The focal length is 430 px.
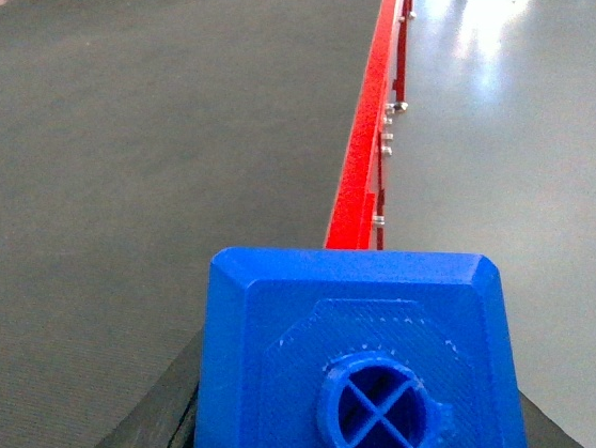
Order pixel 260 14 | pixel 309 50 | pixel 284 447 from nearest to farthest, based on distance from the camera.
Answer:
pixel 284 447 < pixel 309 50 < pixel 260 14

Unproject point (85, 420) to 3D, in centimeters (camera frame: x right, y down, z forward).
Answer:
(-14.6, 13.6, 29.5)

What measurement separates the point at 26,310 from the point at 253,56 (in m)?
0.58

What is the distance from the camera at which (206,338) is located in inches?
2.68

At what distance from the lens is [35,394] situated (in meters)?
0.32

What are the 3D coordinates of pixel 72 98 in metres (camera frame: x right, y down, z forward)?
(-0.393, -0.218, 0.742)

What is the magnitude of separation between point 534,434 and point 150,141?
59.5cm

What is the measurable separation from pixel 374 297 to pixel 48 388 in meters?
0.34

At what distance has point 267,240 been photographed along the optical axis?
0.41 meters

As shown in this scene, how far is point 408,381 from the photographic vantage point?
62 millimetres

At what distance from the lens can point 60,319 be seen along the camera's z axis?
1.203ft

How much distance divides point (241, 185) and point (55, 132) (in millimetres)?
364

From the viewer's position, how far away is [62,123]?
0.67 metres

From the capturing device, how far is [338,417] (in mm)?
60

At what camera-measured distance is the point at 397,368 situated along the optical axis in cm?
6.2

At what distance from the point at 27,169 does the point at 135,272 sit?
30.2cm

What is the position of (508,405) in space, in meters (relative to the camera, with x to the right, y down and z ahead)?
(0.031, 0.026, 0.062)

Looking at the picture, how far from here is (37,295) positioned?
39.2cm

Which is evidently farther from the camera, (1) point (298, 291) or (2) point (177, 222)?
(2) point (177, 222)

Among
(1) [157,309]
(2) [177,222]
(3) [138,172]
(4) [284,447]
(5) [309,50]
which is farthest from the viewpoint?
(5) [309,50]

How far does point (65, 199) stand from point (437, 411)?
0.54m

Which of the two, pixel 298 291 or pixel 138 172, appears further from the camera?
pixel 138 172

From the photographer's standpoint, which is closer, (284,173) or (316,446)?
(316,446)
